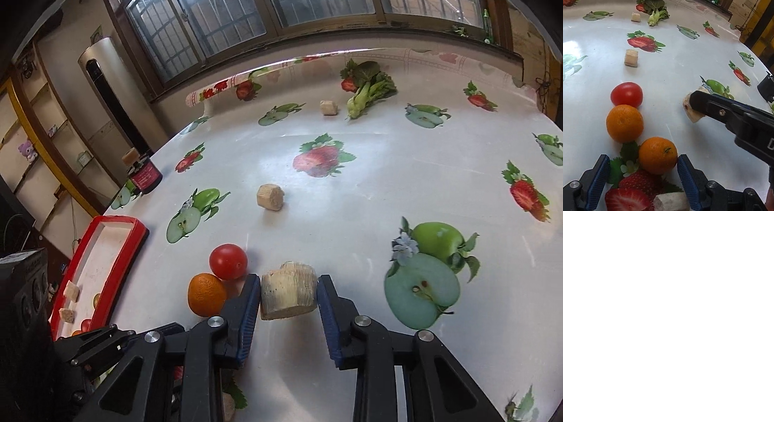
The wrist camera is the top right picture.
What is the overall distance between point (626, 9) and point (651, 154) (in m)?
0.449

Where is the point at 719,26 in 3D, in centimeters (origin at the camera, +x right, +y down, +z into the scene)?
(23.9, -34.9, 52.1)

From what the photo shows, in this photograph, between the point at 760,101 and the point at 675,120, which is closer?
the point at 675,120

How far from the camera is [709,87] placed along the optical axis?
9.46 inches

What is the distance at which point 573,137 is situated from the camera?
4.33 inches

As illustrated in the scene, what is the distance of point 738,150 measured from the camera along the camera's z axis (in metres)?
0.183

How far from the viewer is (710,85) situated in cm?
24.4

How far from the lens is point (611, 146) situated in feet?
0.398

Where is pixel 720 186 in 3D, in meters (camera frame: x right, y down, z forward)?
(0.036, 0.049, 0.073)

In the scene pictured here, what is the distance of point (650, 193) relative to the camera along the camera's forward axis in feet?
0.358

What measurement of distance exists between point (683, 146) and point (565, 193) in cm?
12.6

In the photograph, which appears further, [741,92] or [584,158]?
[741,92]

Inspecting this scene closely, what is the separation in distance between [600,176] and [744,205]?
9.7cm

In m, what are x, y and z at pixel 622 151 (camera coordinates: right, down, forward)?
(-0.044, 0.044, 0.122)

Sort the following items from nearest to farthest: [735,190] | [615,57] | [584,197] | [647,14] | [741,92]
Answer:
[584,197] < [735,190] < [615,57] < [741,92] < [647,14]

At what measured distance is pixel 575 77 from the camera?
5.93 inches

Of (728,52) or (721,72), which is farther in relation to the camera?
(728,52)

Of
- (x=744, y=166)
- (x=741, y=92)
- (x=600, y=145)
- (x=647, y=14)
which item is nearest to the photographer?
(x=600, y=145)

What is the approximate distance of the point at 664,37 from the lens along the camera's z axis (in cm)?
29.7

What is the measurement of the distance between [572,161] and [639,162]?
0.214 ft

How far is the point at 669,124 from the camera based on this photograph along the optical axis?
0.529 ft

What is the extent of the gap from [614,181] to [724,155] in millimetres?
138

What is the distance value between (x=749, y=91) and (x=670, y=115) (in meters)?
0.254
